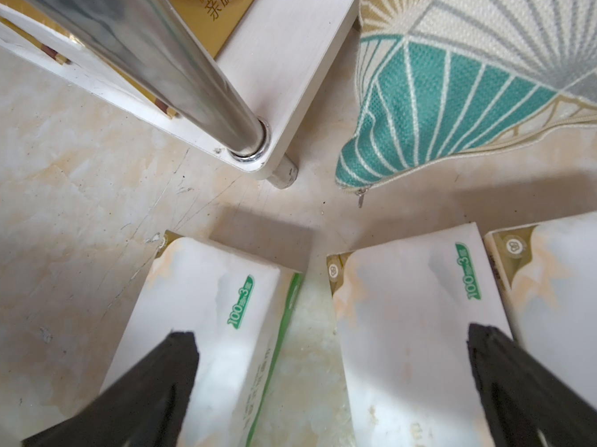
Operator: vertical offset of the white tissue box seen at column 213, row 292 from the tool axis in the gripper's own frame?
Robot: Down 47 mm.
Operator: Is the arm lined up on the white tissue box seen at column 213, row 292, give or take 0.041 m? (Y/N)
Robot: N.
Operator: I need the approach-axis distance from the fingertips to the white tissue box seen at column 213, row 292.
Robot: 70 mm.
